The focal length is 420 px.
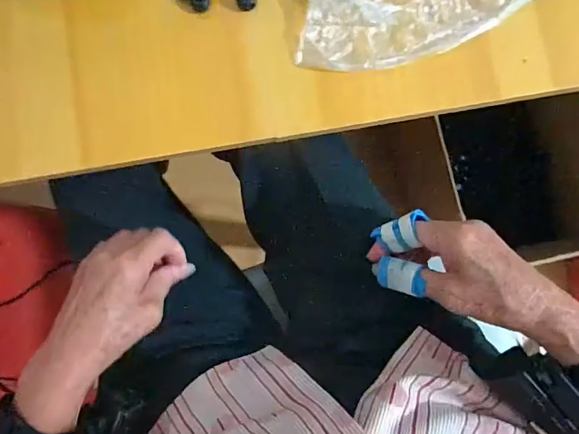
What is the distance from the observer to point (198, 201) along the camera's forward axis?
29.45 inches

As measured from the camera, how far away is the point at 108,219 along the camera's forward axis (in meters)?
0.470

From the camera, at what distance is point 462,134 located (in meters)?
0.774

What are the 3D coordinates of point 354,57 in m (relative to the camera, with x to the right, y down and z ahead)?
(0.054, -0.136, 0.363)

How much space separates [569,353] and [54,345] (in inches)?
13.43

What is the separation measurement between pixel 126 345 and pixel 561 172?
2.318ft

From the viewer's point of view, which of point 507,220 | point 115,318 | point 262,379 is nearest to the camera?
point 115,318

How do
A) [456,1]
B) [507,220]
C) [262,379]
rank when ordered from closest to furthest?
1. [262,379]
2. [456,1]
3. [507,220]

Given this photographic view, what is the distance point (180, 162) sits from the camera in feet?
2.346

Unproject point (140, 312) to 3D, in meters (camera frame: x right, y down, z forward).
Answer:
(-0.112, 0.072, 0.312)

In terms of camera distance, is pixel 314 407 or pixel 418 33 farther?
pixel 418 33

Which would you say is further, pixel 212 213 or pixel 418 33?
pixel 212 213

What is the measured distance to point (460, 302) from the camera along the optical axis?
30.2 centimetres

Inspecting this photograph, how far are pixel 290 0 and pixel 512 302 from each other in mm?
299

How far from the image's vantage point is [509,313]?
0.938ft

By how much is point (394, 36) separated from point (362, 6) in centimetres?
3.7

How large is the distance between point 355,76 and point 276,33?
0.079 m

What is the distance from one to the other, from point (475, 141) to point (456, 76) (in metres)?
0.440

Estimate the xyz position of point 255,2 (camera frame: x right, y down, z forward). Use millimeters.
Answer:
(-30, -187, 368)

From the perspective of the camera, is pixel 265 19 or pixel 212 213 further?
pixel 212 213

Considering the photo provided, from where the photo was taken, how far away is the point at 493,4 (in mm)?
371

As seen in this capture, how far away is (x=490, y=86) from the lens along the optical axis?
14.65 inches

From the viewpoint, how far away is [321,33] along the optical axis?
0.367 m
